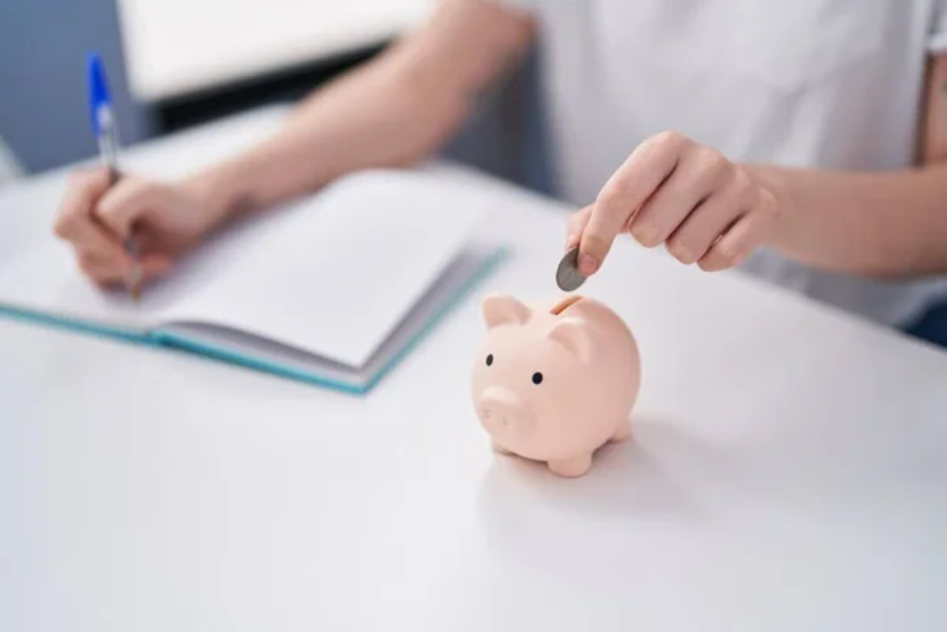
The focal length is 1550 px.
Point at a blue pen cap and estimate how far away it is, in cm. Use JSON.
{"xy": [97, 89], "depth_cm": 88.3}
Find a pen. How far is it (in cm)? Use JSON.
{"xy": [108, 149], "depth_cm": 90.5}
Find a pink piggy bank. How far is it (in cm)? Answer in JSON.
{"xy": [556, 379], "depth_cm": 71.5}
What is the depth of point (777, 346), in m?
0.83
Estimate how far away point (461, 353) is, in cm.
84.7
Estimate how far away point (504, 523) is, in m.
0.73
